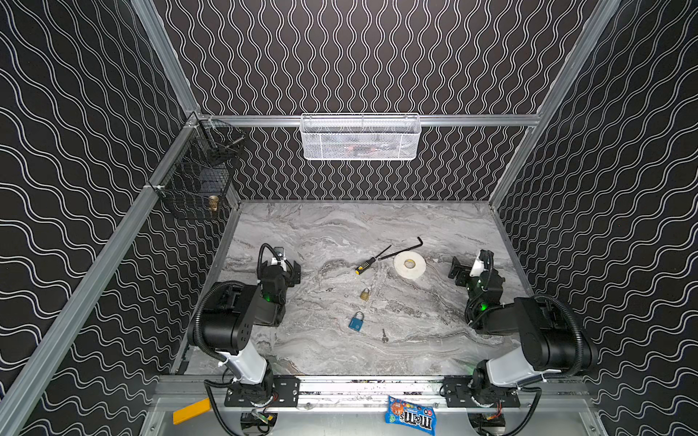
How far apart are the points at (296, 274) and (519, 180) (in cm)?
94.0
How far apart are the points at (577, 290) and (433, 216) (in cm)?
54.1
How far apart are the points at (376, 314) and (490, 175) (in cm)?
76.5
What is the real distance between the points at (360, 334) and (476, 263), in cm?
42.0
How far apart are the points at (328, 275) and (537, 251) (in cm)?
75.6
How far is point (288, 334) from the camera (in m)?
0.860
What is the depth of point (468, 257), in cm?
104.1
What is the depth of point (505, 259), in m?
1.037
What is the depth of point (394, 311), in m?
0.908
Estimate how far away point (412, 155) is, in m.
0.929
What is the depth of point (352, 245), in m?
1.076
